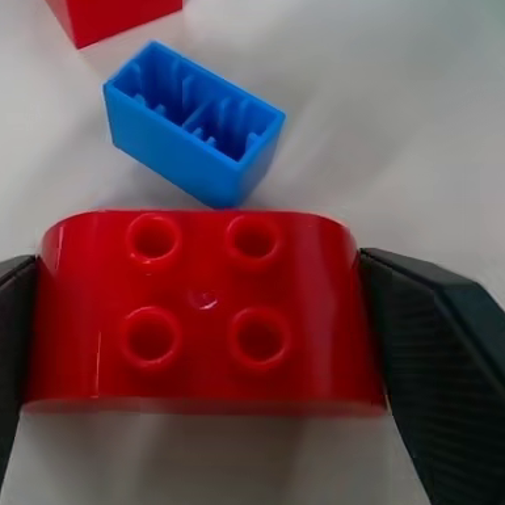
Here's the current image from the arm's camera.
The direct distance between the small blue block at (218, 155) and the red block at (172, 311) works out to 0.03 m.
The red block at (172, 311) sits 0.08 m from the camera.
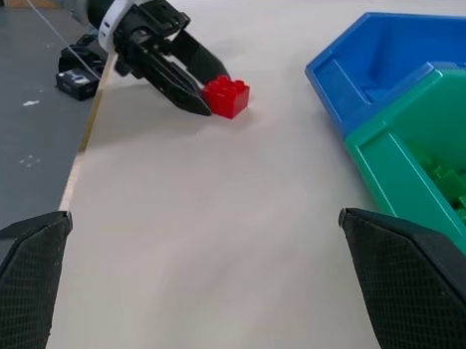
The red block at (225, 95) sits 0.32 m from the camera.
